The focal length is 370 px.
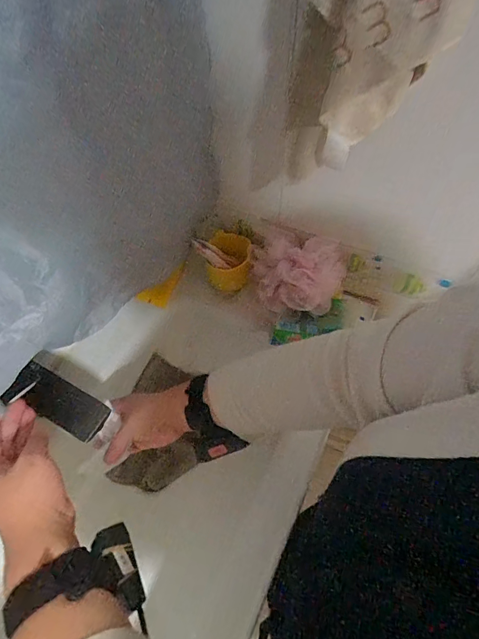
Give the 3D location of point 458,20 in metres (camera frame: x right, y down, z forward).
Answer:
(0.169, -0.230, 0.292)

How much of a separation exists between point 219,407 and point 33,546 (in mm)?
216

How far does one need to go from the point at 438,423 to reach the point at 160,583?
0.520 m

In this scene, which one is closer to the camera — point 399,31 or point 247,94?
point 399,31

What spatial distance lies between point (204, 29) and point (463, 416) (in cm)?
46.0

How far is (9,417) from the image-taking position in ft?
1.274

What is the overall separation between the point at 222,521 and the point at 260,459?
0.399ft

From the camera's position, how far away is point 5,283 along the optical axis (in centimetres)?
30.0

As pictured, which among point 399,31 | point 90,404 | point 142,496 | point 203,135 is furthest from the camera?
point 142,496

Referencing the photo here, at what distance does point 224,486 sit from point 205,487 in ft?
0.109

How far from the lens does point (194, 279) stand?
64.0cm

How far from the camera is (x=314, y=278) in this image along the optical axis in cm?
58.0

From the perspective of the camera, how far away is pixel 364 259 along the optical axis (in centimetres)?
59.8

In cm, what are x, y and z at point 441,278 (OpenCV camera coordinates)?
(29.9, -6.0, 56.3)

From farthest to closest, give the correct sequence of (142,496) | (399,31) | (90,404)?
(142,496) > (90,404) > (399,31)

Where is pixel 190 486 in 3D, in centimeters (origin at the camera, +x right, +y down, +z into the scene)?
(-8.4, 28.6, 64.1)

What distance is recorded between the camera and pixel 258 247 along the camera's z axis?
0.603 metres

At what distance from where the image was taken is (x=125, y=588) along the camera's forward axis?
31.0cm

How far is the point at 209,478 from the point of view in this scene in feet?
2.109

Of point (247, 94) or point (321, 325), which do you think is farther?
point (321, 325)

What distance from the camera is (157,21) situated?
0.436 m

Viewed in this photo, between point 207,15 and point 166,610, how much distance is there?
76.2cm

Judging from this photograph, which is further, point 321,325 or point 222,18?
point 321,325
